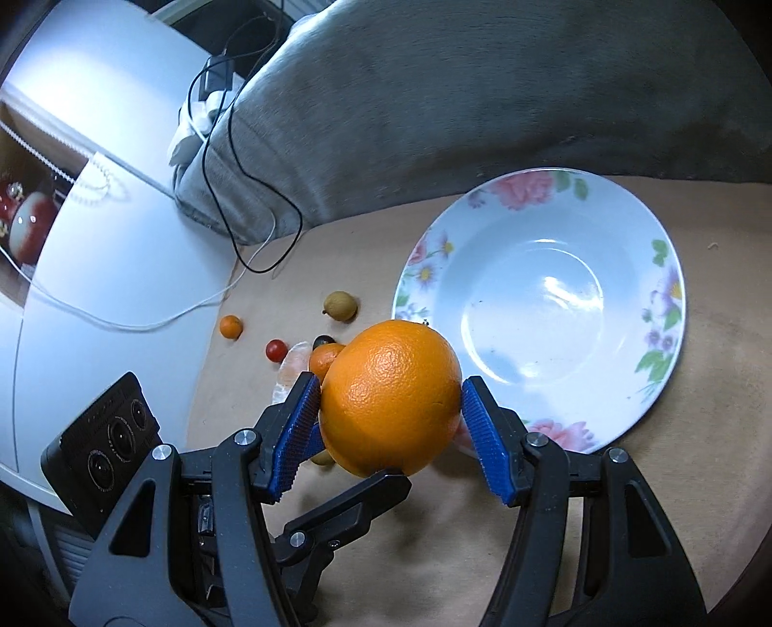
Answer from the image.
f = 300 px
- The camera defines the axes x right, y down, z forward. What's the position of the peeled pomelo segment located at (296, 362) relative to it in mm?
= (-88, 56, 273)
